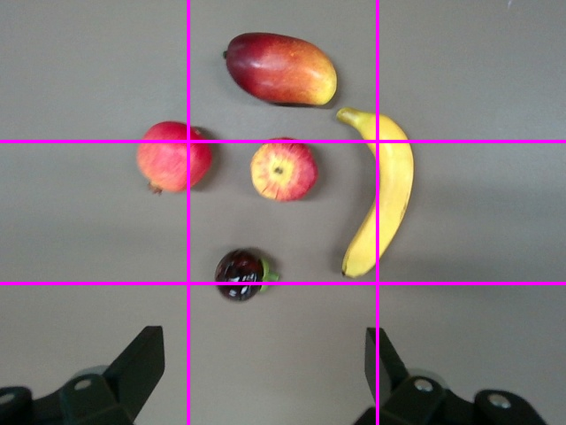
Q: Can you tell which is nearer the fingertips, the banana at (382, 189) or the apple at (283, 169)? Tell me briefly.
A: The nearer one: the apple.
